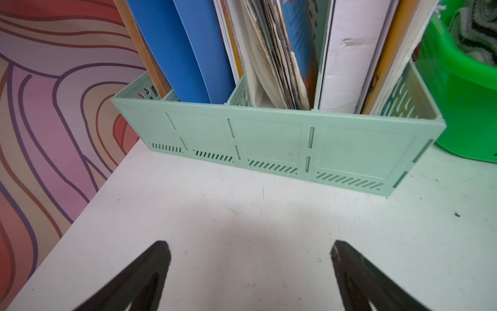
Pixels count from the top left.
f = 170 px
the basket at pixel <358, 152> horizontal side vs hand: right
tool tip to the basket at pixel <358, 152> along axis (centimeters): 7.3
